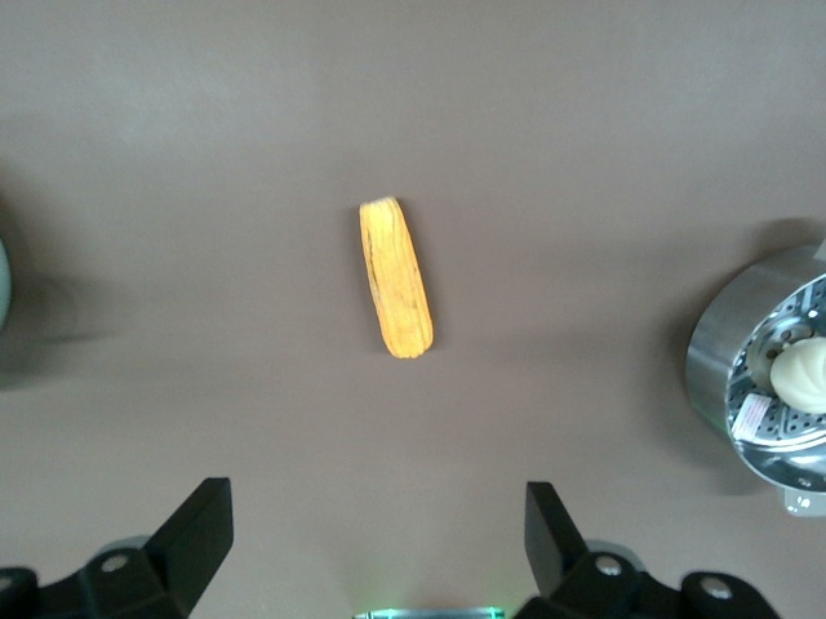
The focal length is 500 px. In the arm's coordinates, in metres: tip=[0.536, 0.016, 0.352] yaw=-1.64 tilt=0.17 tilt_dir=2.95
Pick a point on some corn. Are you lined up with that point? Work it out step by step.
Corn: at (396, 277)
Going straight down, the gripper lands at: (407, 282)
Error right in the image ≈ -0.009 m
Error up in the image ≈ 0.004 m
Image right, in the arm's axes = (cos(yaw), sin(yaw)) = (cos(-1.64), sin(-1.64)) = (-0.069, -0.998)
Image up, in the arm's axes = (-sin(yaw), cos(yaw)) = (0.998, -0.069)
Move = error right · image right + error up · image up = -0.009 · (-0.069, -0.998) + 0.004 · (0.998, -0.069) = (0.005, 0.009) m
New position = tip + move = (0.536, 0.016) + (0.005, 0.009) = (0.541, 0.025) m
Distance to move = √(0.005² + 0.009²) = 0.010 m
Lined up (within 0.02 m)? 0.010 < 0.02, so yes
